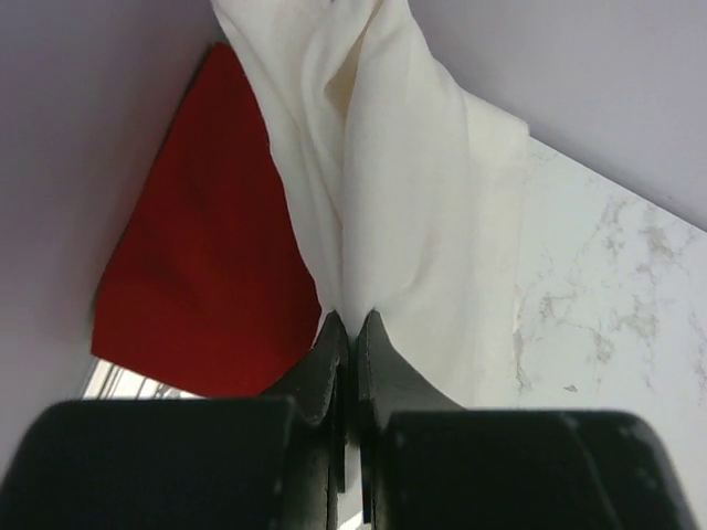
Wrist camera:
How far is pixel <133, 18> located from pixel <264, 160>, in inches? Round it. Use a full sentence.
A string stretched from pixel <133, 18> to pixel <264, 160> would measure 4 in.
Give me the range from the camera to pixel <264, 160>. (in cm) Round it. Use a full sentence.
Pixel <264, 160> sits 27 cm from the camera.
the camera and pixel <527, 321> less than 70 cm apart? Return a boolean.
true
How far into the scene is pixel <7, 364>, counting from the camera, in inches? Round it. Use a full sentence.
In camera coordinates, pixel <7, 364> has a depth of 7 in.
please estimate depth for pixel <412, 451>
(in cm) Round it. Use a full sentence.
Pixel <412, 451> sits 3 cm from the camera.
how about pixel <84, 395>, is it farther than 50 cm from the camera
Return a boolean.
false
